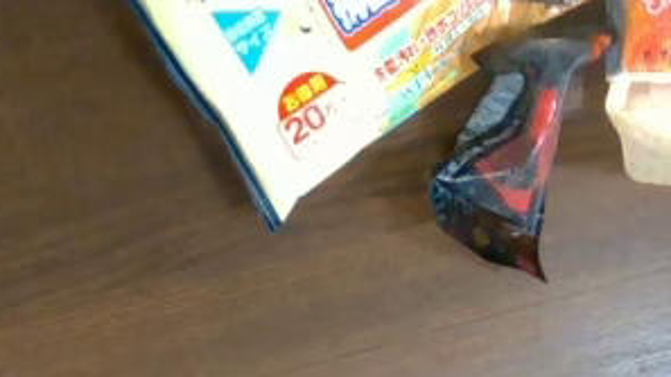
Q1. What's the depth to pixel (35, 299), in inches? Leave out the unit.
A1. 12.6

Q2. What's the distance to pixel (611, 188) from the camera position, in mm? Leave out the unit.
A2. 412

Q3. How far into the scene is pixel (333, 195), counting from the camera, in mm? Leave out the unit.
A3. 367

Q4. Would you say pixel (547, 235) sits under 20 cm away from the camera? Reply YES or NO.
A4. NO

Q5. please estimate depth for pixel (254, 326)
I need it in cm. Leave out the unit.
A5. 34.9

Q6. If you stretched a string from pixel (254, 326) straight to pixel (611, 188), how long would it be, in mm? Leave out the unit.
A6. 206

